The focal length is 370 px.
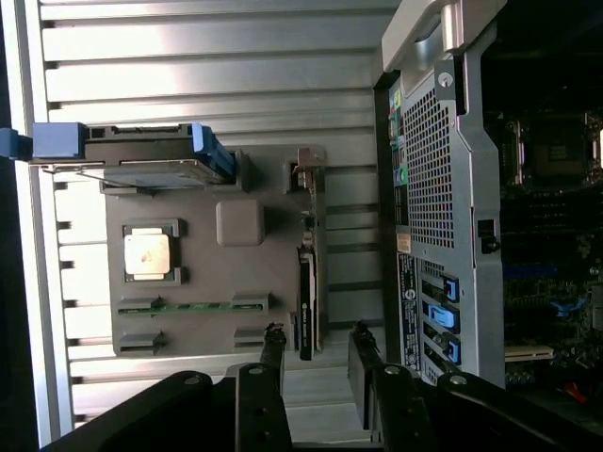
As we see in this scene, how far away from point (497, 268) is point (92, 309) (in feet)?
1.212

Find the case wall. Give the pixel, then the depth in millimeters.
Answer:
(438, 188), 261 millimeters

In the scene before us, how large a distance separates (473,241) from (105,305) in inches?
13.66

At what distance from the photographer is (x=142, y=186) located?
333 mm

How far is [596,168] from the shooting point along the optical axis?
1.187ft

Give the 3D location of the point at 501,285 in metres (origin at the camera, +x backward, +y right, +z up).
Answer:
(-0.214, 0.117, -0.032)

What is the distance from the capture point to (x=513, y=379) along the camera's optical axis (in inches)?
14.48

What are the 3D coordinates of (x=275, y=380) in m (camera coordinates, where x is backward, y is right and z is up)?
(-0.100, -0.007, -0.041)

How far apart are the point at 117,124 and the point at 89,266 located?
147 millimetres

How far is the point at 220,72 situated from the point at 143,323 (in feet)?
0.865

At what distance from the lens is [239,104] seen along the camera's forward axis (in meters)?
0.374

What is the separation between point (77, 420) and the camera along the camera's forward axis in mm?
381

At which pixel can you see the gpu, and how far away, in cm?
(307, 283), 29.9 cm

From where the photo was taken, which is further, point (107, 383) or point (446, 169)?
point (107, 383)

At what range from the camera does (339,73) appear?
375mm

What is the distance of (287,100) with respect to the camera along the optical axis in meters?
0.375

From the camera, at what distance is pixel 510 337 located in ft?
1.216

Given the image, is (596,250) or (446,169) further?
(596,250)
